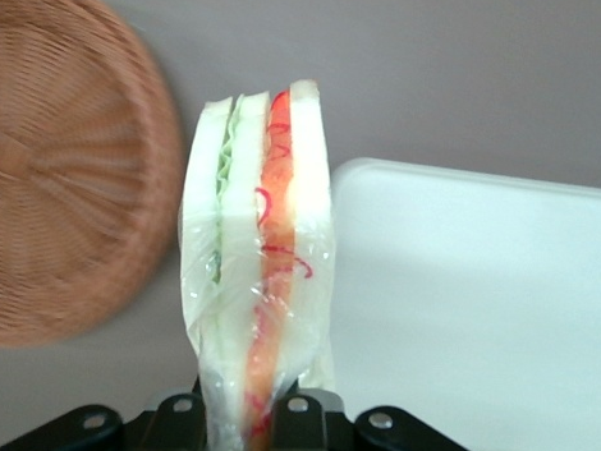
I'd like the distance from the camera to the sandwich at 258,265. [centimetres] Write numbers in words. Fifteen centimetres.
Camera-to-spot at 170,303 range, in centimetres? Write numbers in words. Forty-four centimetres.
What distance is the spot at 551,202 from the camera at, in centimetres? Write numbers in words. Forty-two centimetres.
I need to know which is nearer the camera, the spot at 73,178 or the spot at 228,128. The spot at 228,128.
How far away from the viewer does the spot at 527,229 sit, in centimetres? Write numbers in words. Forty-three centimetres.
the spot at 278,245 vs the spot at 173,279, which is further away The spot at 173,279.
